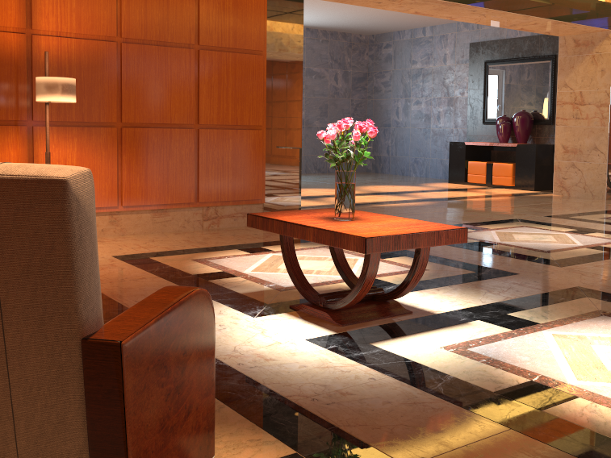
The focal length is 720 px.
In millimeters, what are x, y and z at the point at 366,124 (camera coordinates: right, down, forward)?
(349, -603, 4086)

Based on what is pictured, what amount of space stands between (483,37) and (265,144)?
8.61 meters

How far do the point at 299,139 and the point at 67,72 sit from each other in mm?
2633

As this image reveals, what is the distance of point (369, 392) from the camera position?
2930 mm

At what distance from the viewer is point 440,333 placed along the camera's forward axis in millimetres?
3768

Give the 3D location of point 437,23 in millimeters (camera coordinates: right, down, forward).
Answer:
(2930, -4577, 15580)

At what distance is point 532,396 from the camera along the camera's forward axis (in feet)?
9.47

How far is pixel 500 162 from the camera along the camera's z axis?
46.2 ft

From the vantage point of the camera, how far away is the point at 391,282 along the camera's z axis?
501cm

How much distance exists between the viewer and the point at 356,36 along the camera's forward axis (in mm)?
17531

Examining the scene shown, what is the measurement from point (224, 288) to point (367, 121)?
4.99ft

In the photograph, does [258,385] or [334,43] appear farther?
[334,43]

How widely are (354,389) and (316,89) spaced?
14.7m

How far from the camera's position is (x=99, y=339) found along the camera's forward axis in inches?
65.7

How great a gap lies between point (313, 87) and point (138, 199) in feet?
34.7

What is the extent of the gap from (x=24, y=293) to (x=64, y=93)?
4.37m

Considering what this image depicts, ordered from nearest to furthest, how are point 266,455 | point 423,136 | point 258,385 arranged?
point 266,455
point 258,385
point 423,136

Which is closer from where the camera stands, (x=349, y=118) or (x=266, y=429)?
(x=266, y=429)

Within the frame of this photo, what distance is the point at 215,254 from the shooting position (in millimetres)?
6059

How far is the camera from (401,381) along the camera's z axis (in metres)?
3.05

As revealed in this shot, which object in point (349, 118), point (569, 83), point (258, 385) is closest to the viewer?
point (258, 385)

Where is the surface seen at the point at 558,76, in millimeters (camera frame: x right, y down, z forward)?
(4355, -2633, 12005)

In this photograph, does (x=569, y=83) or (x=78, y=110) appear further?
(x=569, y=83)
